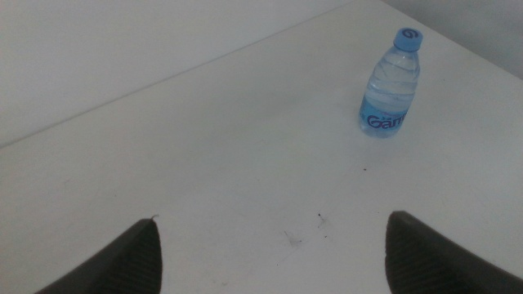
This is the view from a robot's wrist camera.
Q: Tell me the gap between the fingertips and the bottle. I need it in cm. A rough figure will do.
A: 41 centimeters.
